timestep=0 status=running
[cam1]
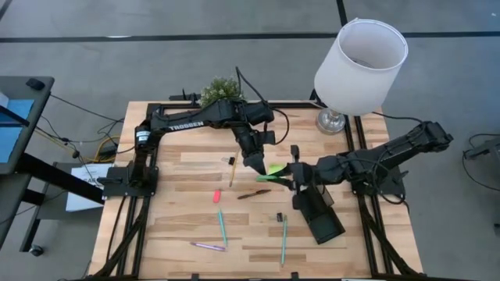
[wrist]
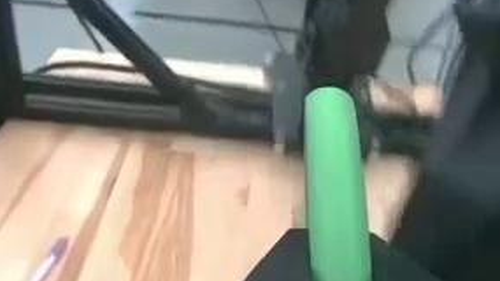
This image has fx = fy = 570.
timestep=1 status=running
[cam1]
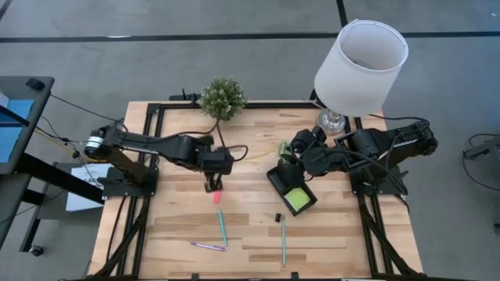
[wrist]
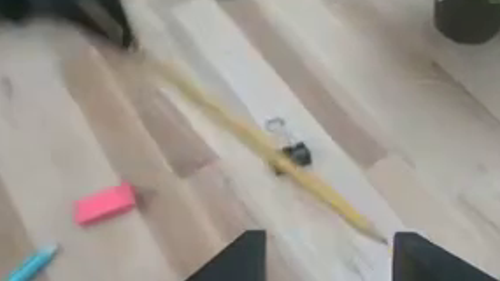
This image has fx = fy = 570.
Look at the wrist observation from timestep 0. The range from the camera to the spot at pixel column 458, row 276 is 124 mm.
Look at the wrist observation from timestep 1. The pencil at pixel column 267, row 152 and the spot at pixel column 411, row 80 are 153 mm apart.
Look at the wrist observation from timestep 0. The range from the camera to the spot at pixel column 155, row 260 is 495 mm.
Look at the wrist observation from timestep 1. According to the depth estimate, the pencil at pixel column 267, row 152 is 506 mm from the camera.
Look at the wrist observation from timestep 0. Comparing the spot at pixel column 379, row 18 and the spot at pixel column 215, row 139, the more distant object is the spot at pixel column 215, row 139.
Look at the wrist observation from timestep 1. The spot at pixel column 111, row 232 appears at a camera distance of 482 mm.
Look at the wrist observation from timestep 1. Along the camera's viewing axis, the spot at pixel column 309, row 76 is 545 mm out.
